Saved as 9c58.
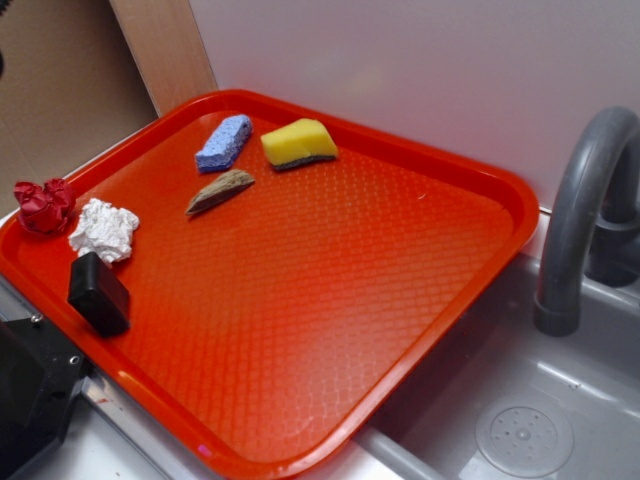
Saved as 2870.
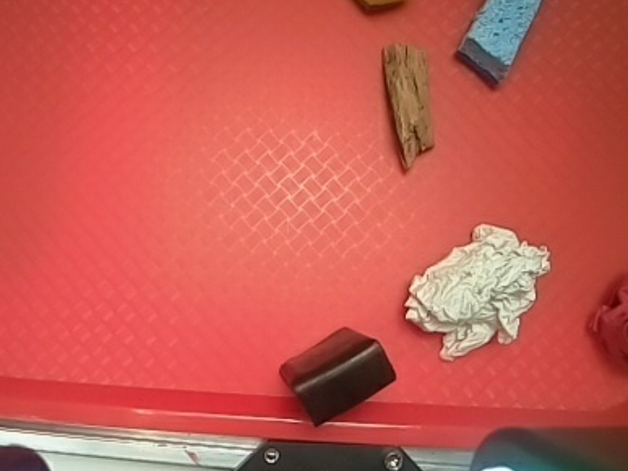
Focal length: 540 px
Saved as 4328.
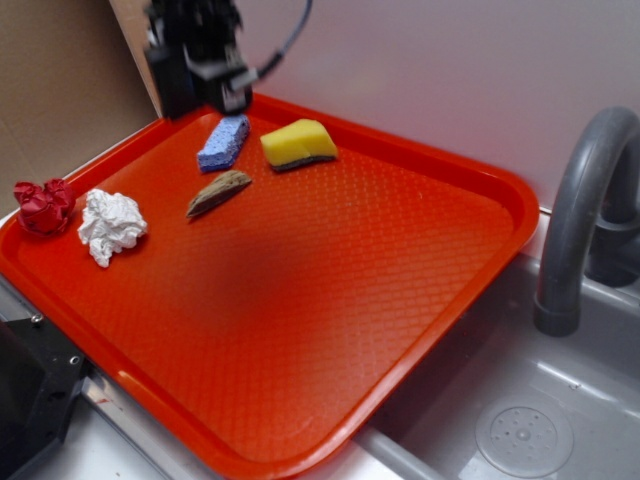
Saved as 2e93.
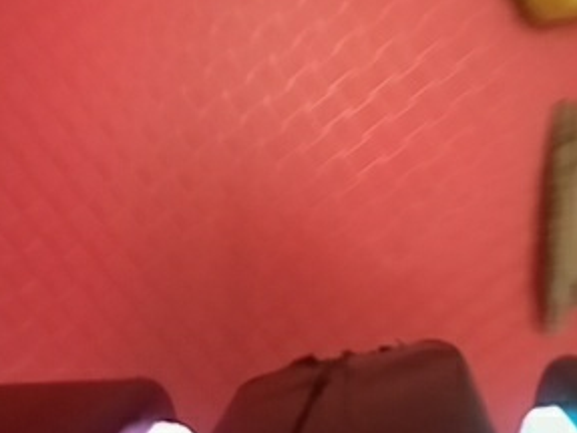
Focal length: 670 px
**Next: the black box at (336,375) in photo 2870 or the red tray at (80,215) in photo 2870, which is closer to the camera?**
the black box

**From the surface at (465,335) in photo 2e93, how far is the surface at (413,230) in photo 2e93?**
3.7 cm

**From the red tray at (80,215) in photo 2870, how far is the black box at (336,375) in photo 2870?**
16.0 cm

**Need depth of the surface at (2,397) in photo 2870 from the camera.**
24.7 cm

